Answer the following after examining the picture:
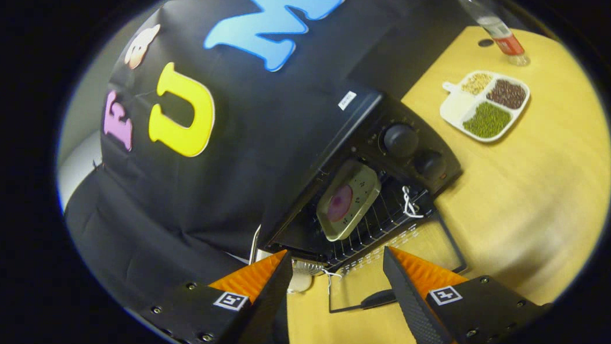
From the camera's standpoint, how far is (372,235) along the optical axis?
253 millimetres

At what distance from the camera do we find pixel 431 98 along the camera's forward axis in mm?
329

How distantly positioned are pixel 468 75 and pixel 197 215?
1.04 m

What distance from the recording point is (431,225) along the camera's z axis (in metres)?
0.22

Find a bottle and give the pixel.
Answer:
(496, 31)

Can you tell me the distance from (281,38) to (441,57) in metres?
0.45

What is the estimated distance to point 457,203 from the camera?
0.20 meters

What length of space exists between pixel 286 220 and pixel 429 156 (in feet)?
0.69

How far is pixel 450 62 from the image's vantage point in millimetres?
288

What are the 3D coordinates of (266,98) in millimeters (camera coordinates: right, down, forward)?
(-104, -208, 428)

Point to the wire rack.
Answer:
[366,232]

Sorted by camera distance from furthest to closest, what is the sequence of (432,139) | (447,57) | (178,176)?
(178,176) → (447,57) → (432,139)

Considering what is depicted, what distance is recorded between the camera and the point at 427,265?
8.6 centimetres

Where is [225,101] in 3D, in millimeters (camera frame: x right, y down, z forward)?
(-222, -212, 432)

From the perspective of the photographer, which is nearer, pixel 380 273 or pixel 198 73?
pixel 380 273

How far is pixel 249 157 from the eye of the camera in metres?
0.54

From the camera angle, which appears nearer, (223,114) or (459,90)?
(459,90)

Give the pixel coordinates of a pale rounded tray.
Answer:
[347,200]

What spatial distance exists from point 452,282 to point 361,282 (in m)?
0.27

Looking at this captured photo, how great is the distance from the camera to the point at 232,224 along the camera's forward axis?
724 mm
